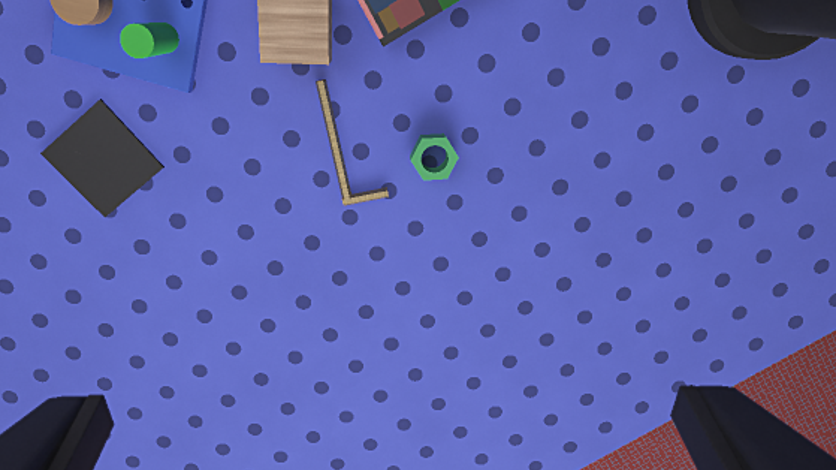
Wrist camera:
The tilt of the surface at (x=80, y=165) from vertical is 90 deg.
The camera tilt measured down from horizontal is 71 deg.
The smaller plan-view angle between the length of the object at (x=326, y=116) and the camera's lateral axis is 80 deg.
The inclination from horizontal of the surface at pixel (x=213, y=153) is 0 deg.
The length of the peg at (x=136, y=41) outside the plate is 0.05 metres.
